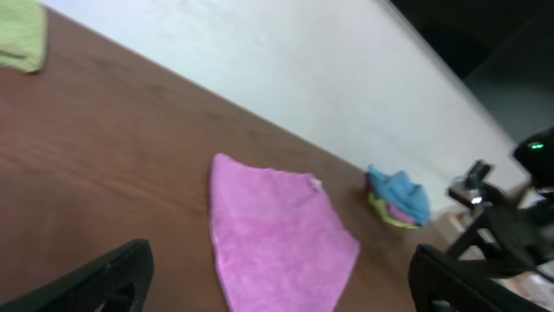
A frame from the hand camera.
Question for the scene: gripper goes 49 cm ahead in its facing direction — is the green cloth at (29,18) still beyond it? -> No.
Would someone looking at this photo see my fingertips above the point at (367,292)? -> Yes.
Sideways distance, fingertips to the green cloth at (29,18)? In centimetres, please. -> 30.7 cm left.
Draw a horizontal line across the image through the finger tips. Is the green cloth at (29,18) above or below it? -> Above.
